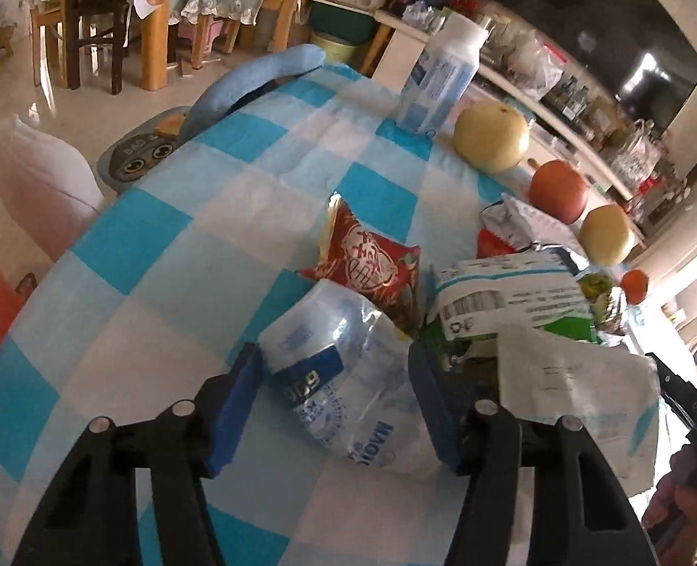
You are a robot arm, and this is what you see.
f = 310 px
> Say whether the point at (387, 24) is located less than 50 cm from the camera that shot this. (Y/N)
N
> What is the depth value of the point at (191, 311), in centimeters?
12.5 cm
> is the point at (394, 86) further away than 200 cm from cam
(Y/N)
N
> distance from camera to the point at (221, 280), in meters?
0.137 m
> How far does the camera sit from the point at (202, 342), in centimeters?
12.0 cm
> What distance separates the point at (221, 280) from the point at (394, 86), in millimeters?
1282 mm
